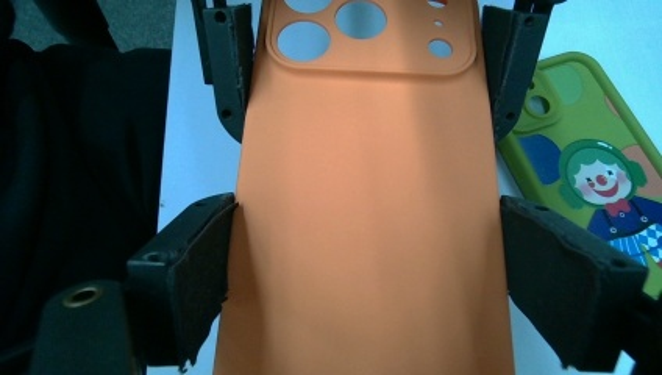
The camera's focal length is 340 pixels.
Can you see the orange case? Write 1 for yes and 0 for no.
1
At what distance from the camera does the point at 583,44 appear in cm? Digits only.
22.9
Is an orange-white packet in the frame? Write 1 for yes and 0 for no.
0
